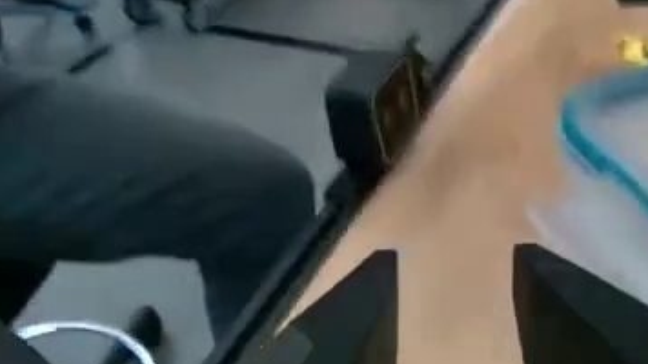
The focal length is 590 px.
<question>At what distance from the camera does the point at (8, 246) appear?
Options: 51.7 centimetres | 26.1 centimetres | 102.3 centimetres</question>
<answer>51.7 centimetres</answer>
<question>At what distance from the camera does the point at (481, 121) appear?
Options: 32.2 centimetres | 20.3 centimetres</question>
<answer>32.2 centimetres</answer>
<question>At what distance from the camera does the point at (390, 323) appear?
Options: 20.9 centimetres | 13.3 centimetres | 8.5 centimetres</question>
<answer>8.5 centimetres</answer>
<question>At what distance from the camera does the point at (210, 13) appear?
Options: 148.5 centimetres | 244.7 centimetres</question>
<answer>244.7 centimetres</answer>
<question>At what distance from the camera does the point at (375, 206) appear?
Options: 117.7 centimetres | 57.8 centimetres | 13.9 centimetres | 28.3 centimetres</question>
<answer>28.3 centimetres</answer>
